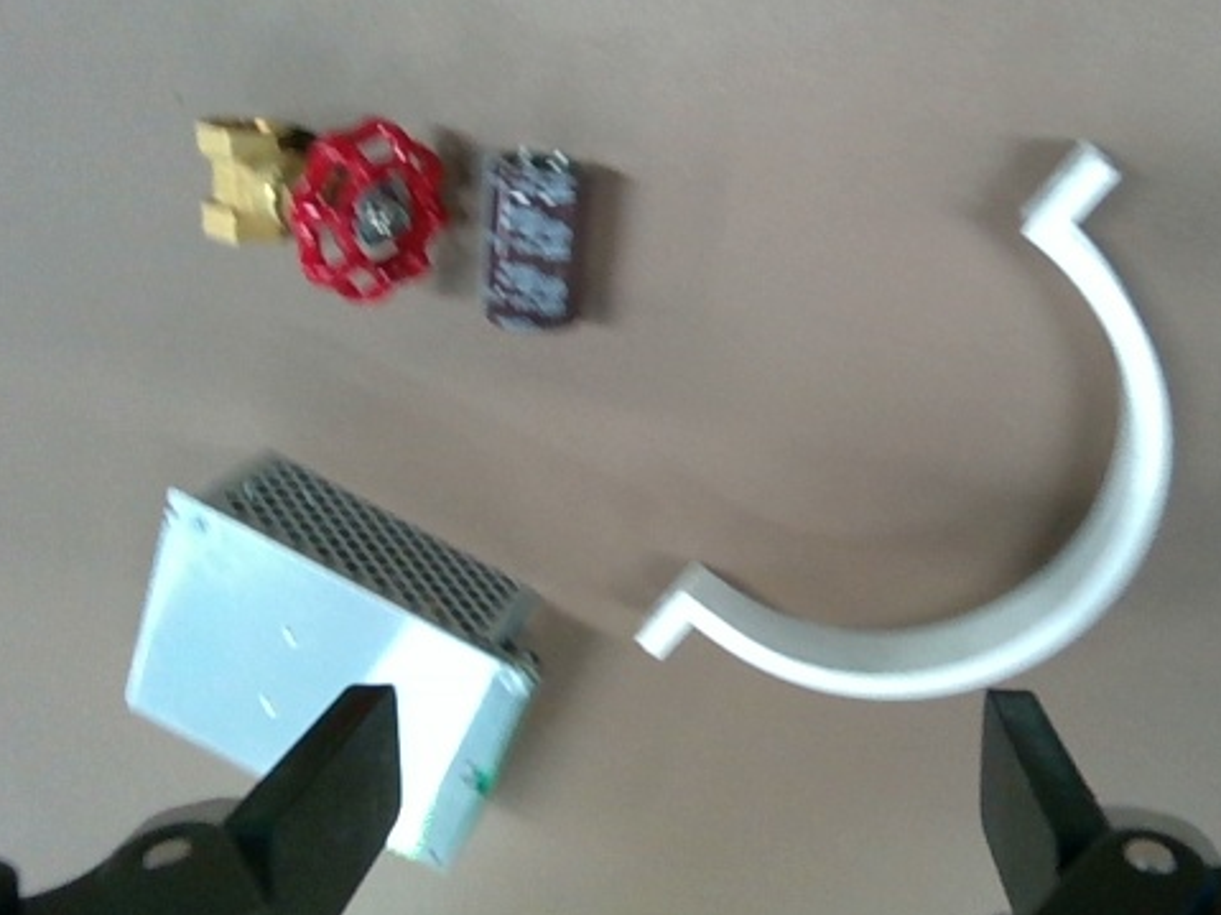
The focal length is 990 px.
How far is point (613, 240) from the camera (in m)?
0.295
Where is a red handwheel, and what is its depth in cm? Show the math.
Position in the image: (368, 197)
Opposite edges: (339, 292), (395, 125)
Apparent size = √((395 - 339)² + (292 - 125)²) = 176 px
True size ≈ 4.8 cm
Depth = focal length · true size / apparent size = 990 · 4.8 / 176 = 27.0 cm
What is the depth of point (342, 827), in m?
0.130
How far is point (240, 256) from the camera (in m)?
0.321
